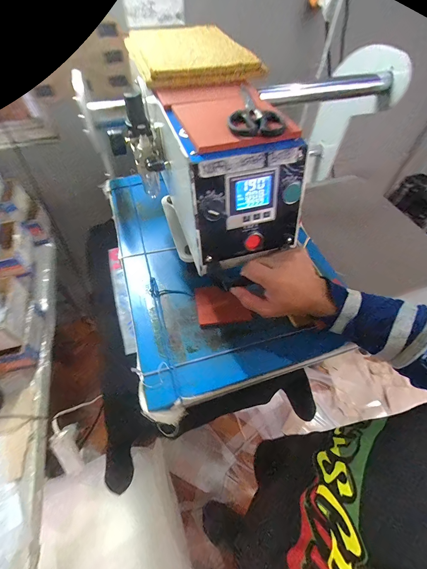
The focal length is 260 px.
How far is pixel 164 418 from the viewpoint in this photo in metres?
0.38

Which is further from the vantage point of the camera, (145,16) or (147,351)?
(145,16)

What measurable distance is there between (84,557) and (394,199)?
5.498ft

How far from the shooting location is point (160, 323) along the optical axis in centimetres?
45.9

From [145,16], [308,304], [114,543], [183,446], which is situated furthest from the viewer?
[183,446]

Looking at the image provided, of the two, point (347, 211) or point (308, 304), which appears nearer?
point (308, 304)

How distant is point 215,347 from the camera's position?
435mm

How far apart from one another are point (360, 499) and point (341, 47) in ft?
3.66

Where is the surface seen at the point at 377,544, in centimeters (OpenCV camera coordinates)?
(11.3, 18.0, 18.5)

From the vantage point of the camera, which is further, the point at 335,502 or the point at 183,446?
the point at 183,446

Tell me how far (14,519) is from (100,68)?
1095 millimetres

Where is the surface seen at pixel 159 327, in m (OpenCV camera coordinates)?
(-0.094, 0.074, 0.455)

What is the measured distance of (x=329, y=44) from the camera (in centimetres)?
80.2

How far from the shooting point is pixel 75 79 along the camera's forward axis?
0.49 meters

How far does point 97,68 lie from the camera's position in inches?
29.31

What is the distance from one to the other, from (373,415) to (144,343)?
1.46 meters

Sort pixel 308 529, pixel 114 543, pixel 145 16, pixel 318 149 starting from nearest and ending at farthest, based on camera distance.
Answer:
1. pixel 308 529
2. pixel 145 16
3. pixel 114 543
4. pixel 318 149

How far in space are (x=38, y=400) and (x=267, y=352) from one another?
0.56m

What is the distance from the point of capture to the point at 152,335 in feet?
1.47

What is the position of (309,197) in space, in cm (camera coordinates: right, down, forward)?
(37.0, -33.4, 102.4)

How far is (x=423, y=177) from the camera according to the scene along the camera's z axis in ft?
3.67

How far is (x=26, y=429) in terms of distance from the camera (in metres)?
0.57

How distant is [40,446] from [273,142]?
0.75 metres
